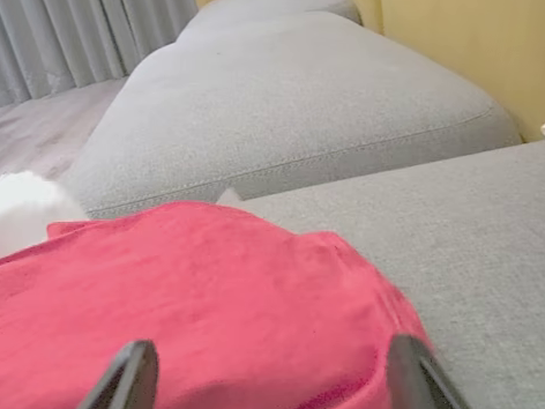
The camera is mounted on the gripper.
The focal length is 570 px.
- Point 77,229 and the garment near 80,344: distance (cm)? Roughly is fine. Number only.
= 8
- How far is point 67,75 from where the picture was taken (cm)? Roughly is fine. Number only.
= 377
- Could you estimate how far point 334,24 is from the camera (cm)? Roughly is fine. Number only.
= 126
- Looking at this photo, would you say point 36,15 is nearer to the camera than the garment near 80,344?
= no
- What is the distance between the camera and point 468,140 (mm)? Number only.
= 659
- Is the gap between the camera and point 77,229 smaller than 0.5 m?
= yes
